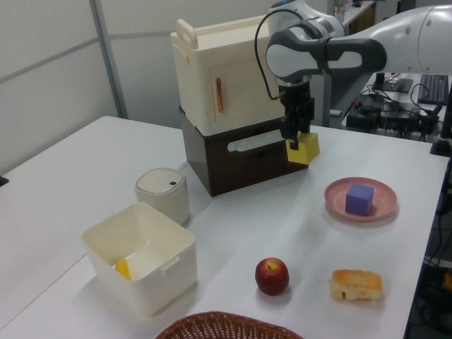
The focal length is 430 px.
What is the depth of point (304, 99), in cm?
102.5
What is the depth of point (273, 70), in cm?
87.6
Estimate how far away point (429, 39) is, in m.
0.66
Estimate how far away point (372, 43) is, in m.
0.72
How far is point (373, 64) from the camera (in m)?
0.73
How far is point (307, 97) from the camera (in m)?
1.03
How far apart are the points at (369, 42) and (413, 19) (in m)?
0.07
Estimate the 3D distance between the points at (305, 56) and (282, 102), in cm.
24.2
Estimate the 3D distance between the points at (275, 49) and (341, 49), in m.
0.14
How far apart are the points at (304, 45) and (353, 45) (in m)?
0.10
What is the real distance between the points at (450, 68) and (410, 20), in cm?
10.2
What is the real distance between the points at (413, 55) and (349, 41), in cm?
10.7
